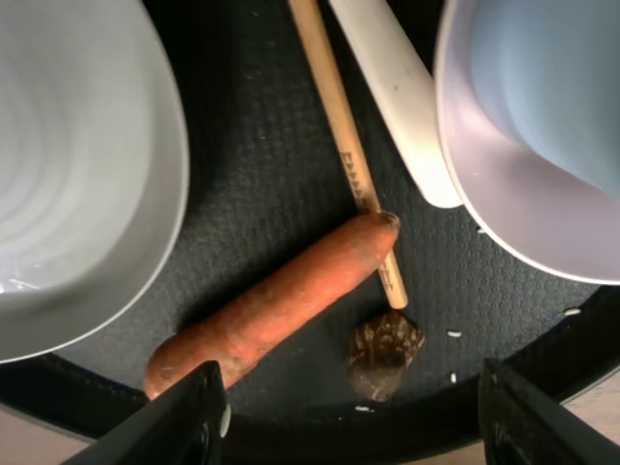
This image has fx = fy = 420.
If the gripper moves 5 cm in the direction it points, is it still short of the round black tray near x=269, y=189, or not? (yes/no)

Yes.

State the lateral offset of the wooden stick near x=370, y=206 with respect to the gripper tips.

Right by 0.6 cm.

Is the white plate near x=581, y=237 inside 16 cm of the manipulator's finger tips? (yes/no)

Yes.

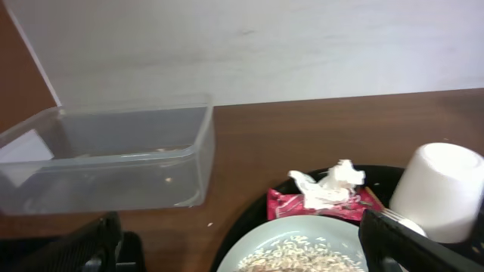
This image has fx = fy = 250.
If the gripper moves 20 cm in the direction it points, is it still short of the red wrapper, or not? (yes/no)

No.

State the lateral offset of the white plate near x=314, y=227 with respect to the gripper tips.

Right by 8.1 cm.

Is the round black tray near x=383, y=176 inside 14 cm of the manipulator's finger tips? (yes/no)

No.

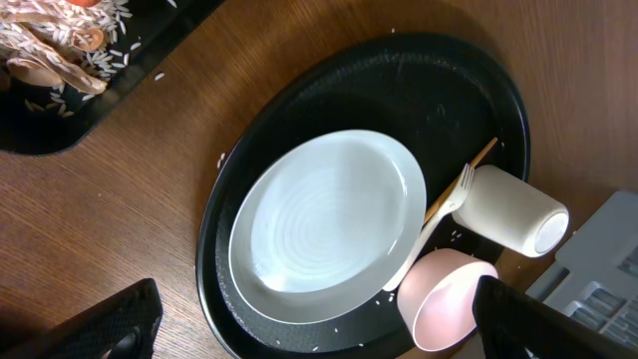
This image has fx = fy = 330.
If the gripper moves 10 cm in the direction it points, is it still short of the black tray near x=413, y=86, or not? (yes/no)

Yes.

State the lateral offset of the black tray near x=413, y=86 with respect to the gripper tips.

Right by 7.9 cm.

